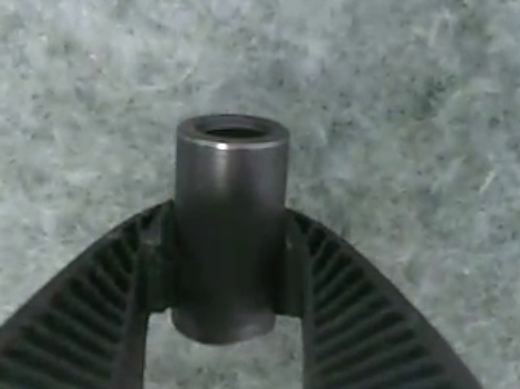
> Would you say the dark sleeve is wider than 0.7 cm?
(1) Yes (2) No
(1)
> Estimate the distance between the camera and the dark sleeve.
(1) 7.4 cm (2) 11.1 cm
(2)
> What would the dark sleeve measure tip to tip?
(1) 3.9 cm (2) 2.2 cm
(1)
